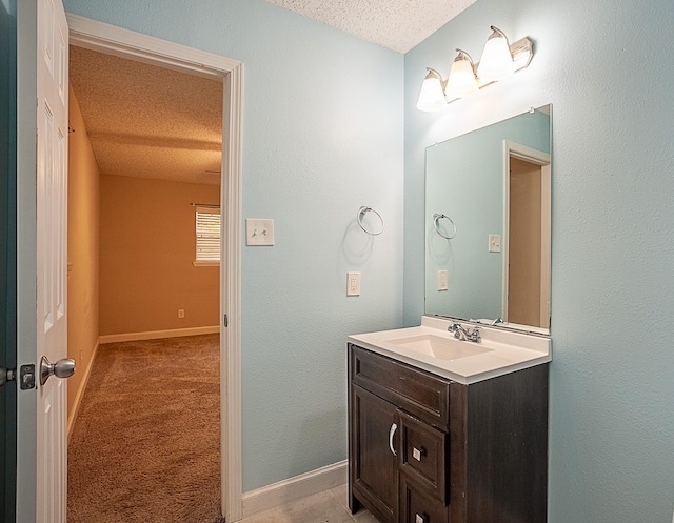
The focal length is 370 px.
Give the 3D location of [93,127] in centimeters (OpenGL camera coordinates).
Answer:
(-223, 122, -342)

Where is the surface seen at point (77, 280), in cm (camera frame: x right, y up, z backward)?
(-207, -15, -298)

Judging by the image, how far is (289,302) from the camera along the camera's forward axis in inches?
72.5

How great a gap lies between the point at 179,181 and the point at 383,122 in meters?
4.42

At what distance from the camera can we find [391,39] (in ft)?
6.71

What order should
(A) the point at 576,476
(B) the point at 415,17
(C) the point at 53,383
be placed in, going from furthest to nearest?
1. (B) the point at 415,17
2. (A) the point at 576,476
3. (C) the point at 53,383

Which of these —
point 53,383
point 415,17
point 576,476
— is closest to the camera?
point 53,383

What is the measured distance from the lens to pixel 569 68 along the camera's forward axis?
1.40m

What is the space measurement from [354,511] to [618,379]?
1.25 meters

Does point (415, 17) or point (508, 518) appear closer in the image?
point (508, 518)

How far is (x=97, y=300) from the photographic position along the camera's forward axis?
489 cm

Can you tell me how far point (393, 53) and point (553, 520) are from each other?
2.36 metres

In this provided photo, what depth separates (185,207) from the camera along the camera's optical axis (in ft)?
18.7

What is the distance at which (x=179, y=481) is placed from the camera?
201 centimetres

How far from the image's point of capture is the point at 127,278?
5316 mm

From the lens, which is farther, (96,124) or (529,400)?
(96,124)

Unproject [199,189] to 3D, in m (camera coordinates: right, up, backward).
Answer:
(-2.14, 1.12, -5.82)

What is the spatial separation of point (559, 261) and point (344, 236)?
3.28 feet

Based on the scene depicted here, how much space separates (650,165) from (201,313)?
574cm

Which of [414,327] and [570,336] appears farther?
[414,327]

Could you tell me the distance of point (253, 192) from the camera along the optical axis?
1.73m

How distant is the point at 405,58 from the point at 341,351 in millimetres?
1722

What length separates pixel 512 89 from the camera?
161cm
